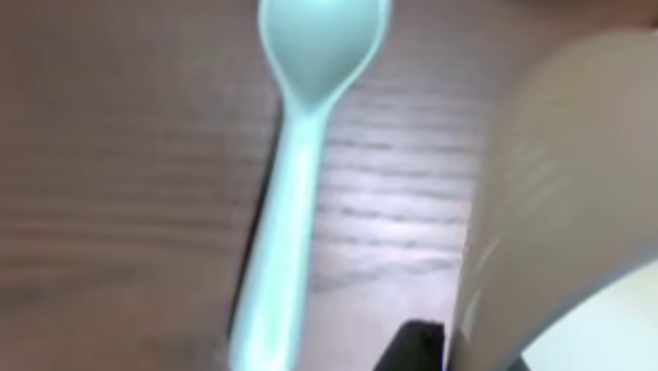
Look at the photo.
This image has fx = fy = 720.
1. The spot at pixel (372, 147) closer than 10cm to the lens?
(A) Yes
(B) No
B
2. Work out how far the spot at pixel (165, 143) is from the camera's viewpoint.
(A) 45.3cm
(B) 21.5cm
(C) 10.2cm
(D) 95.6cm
B
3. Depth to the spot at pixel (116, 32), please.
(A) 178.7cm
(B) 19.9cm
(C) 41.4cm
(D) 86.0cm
B
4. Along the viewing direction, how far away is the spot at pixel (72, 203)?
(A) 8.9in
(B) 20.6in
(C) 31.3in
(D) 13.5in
A
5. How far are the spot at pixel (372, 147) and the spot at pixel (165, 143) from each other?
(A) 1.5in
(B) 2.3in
B
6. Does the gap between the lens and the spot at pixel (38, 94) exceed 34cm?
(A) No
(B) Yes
A
